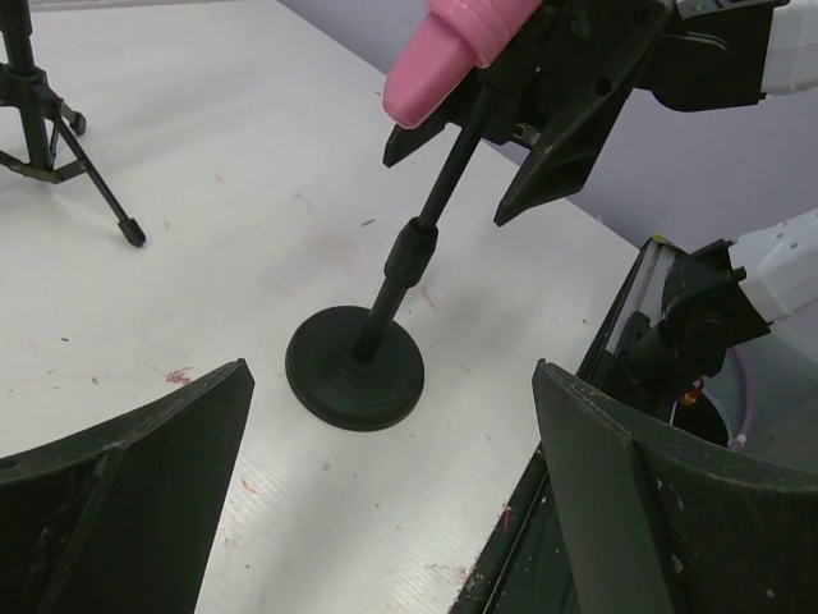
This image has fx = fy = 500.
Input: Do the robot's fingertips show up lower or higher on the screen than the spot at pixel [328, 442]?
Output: higher
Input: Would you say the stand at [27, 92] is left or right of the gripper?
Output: left
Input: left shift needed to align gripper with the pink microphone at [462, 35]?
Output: no
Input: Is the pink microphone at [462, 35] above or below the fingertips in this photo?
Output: above
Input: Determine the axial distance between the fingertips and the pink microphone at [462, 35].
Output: about 10.5 cm
